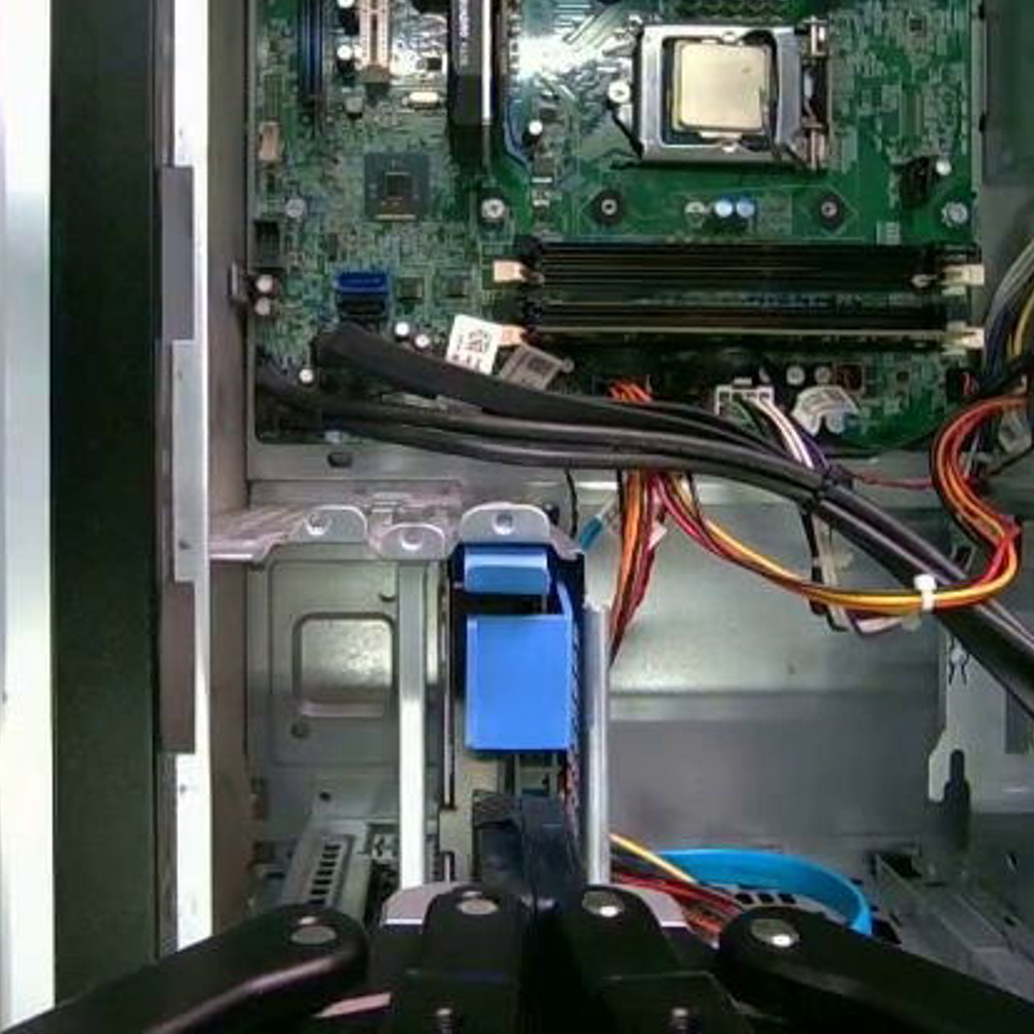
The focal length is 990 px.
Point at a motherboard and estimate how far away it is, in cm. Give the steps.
Position in the image: (615, 103)
Edges: (253, 141), (972, 141)
Span in the image = 972 − 253 = 719 px
Actual span ≈ 24.4 cm
Depth = focal length × actual span ÷ span in the image = 990 × 24.4 ÷ 719 = 33.6 cm
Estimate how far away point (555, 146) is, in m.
0.332
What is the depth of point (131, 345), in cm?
17.5
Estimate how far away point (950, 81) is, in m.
0.334
